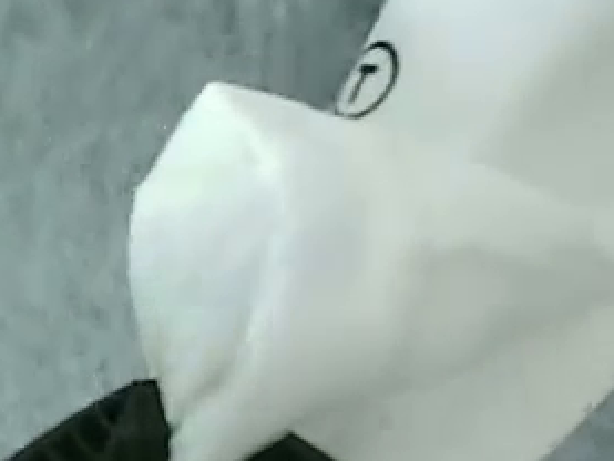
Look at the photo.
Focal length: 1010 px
Is the surface at (140, 411) located more distant from the camera compared to the surface at (193, 32)?
no
What's the distance to the surface at (94, 224) from the camera position? In cm, please. Roughly is fine.
19cm
How far do you reckon the surface at (36, 326) is from the surface at (193, 32)? In cm, please. Roughly is fine.
6cm
Compute the depth of the surface at (287, 7) in camera coordinates. In cm, please. Roughly is fine.
18cm
How far is the surface at (29, 271) away from the surface at (140, 411)? In cm, please. Roughly is fine.
7cm
Please tell me the depth of the surface at (29, 271) as seen from the camera. In cm, please. Roughly is fine.
19cm
